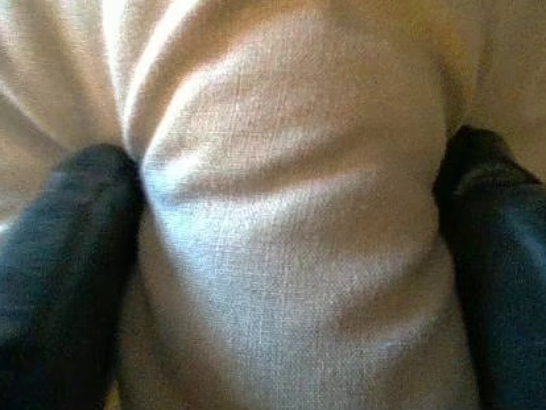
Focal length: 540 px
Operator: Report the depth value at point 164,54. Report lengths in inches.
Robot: 2.7 in.
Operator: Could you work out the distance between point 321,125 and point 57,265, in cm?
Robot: 3.5 cm.
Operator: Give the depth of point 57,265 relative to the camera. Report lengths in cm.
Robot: 6.1 cm.
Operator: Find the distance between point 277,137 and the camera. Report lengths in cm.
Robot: 6.3 cm.
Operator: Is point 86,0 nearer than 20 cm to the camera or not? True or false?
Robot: True.
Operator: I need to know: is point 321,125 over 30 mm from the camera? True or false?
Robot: True.
